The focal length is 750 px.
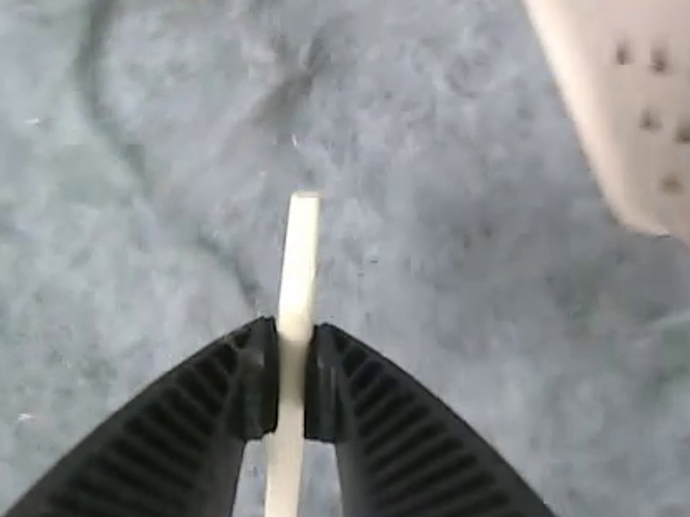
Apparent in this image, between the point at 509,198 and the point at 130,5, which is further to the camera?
the point at 509,198

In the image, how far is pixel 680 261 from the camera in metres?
0.212

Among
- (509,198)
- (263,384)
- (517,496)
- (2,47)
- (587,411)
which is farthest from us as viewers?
(587,411)

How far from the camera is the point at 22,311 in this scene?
198 mm

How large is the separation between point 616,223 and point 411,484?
136mm

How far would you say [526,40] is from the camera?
187mm

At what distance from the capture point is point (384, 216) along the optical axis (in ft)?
0.655

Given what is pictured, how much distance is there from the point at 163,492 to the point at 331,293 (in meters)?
0.117

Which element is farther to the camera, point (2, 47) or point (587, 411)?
point (587, 411)

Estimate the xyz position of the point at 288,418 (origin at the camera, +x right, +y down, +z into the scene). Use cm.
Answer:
(-1.0, 2.8, 13.1)

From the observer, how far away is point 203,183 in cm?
19.2

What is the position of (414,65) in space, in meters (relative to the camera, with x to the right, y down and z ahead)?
(0.018, -0.049, 0.187)

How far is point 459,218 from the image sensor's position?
202 mm

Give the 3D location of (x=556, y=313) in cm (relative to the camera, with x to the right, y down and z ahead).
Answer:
(6.0, 1.6, 21.4)

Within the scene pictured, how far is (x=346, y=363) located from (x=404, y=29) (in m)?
0.097

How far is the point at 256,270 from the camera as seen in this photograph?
0.659 ft

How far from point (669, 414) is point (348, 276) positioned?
0.108 m

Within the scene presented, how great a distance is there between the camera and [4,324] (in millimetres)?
198

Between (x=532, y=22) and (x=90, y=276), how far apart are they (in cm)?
13.1

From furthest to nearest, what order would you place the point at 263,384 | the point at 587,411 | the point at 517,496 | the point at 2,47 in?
the point at 587,411 → the point at 2,47 → the point at 263,384 → the point at 517,496

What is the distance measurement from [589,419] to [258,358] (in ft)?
0.465

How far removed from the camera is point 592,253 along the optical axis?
8.23 inches
